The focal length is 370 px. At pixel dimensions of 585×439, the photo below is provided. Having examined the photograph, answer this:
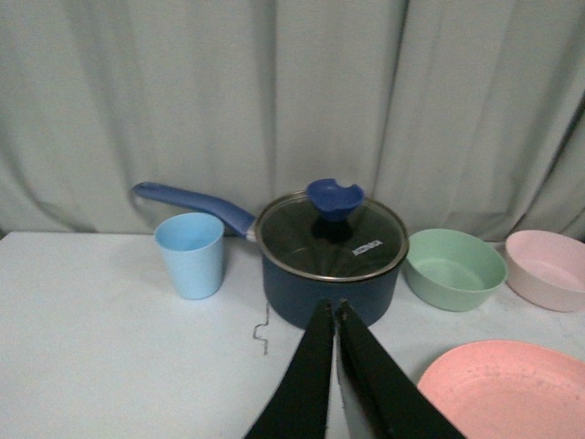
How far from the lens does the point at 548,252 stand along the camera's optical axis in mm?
509

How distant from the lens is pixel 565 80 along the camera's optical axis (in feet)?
1.28

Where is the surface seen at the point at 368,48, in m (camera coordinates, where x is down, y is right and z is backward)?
(-0.179, 0.078, -0.370)

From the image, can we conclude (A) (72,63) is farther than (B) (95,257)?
No

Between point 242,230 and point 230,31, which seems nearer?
point 230,31

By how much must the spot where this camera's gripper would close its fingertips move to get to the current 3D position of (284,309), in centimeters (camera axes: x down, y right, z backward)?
(7.2, -1.8, -30.3)

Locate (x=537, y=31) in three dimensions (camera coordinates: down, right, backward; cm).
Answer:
(-19.8, 25.1, -37.1)

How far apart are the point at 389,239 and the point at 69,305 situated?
0.38 meters

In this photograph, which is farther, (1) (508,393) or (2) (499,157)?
(2) (499,157)

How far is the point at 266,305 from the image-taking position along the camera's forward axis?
44.1cm

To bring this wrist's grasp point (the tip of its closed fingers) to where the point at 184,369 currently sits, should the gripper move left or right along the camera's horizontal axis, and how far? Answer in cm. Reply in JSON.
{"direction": "left", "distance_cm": 11.7}

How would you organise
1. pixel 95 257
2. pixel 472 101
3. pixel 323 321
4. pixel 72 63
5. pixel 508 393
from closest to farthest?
pixel 323 321
pixel 508 393
pixel 72 63
pixel 472 101
pixel 95 257

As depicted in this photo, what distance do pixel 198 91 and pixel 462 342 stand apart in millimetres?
400

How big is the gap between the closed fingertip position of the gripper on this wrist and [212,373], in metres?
0.30

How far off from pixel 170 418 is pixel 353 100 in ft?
1.20

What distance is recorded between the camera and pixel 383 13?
0.35 metres

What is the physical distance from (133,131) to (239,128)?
12.8 centimetres

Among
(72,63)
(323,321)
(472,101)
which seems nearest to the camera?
(323,321)

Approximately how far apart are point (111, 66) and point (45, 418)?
1.147 ft

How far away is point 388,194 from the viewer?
0.48 m

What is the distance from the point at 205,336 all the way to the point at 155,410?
90 millimetres

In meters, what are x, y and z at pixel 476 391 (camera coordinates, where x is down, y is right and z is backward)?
(0.156, 0.172, -0.338)

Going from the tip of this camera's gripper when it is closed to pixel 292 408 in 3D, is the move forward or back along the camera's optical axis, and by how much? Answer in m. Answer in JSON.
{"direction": "back", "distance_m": 0.039}

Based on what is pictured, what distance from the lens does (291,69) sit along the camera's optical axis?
379 millimetres

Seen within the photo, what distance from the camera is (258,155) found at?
44.4 centimetres

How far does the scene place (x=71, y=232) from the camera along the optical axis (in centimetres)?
54.9

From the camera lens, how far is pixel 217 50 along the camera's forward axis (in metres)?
0.37
